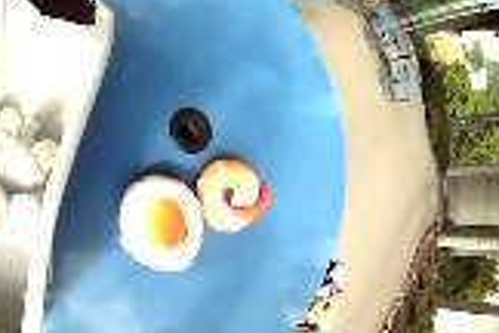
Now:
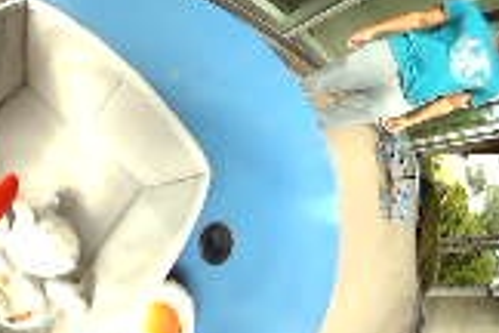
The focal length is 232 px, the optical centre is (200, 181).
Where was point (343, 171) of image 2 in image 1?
[334, 58]
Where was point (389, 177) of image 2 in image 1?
[385, 58]
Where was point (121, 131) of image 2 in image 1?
[32, 31]
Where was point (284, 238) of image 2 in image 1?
[274, 116]
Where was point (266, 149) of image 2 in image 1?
[225, 26]
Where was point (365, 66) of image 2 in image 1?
out of view
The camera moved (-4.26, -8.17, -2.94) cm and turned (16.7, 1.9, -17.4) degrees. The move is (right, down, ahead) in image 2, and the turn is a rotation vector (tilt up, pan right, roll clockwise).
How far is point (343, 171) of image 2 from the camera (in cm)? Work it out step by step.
In image 1: (334, 58)
Lens distortion: too large to triangulate
Depth by eye ≈ 253.1 cm
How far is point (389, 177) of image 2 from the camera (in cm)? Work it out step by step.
In image 1: (385, 58)
Lens distortion: too large to triangulate
Depth by eye ≈ 364.9 cm
